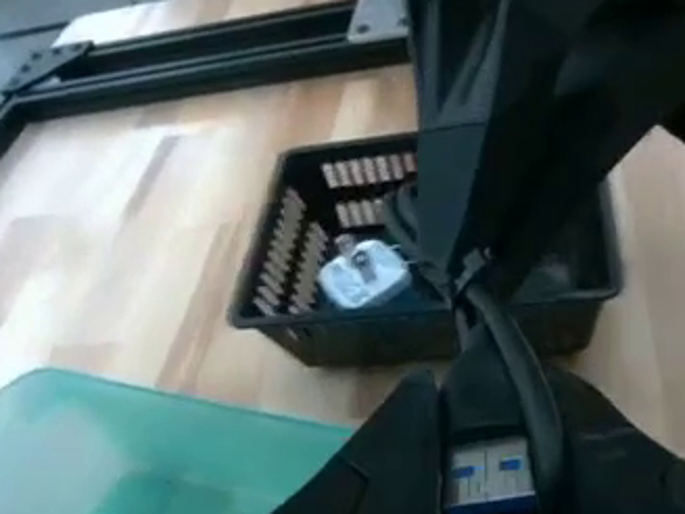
Operator: the depth at the spot at x=36, y=145?
a: 21.6 inches
b: 47.4 inches
Robot: a
Operator: How far into the scene is the spot at x=117, y=496, counting from the camera?
a: 5.1 inches
b: 18.4 inches
c: 12.0 inches
d: 7.8 inches
Robot: c
Operator: Give me the depth of the spot at x=358, y=11.
a: 19.8 inches
b: 36.5 inches
c: 10.8 inches
Robot: a
Operator: how far behind the spot at x=172, y=345, depth-wise, is the spot at x=322, y=51?
a: 3.1 inches
b: 4.8 inches
Robot: b
Operator: The spot at x=157, y=228 or the spot at x=120, y=489, farther from camera?
a: the spot at x=120, y=489
b: the spot at x=157, y=228
Robot: b
